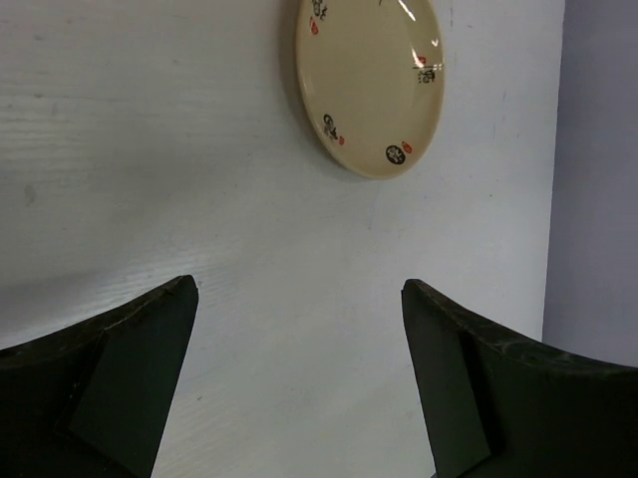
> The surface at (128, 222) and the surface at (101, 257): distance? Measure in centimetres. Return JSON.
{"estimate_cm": 2.0}
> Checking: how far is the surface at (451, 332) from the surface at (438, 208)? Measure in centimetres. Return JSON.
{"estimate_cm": 28.7}
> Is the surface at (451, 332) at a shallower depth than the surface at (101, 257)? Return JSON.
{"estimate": true}
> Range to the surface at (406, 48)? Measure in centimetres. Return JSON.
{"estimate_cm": 29.6}
